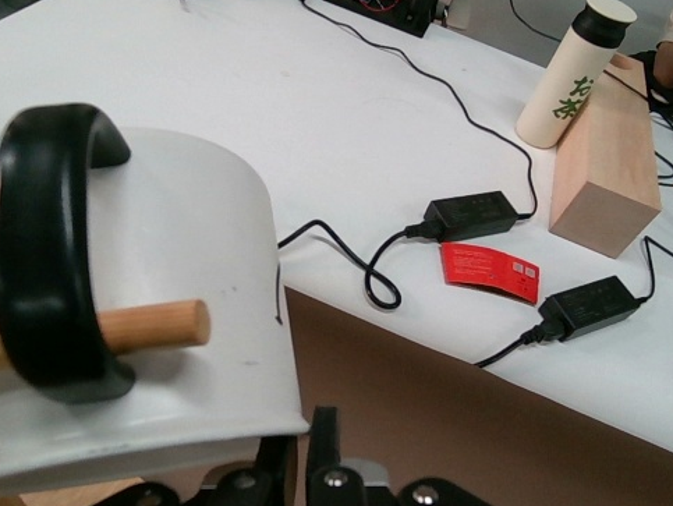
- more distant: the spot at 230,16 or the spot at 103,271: the spot at 230,16
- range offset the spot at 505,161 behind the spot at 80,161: 67 centimetres
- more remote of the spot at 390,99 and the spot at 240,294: the spot at 390,99
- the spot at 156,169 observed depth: 12 centimetres
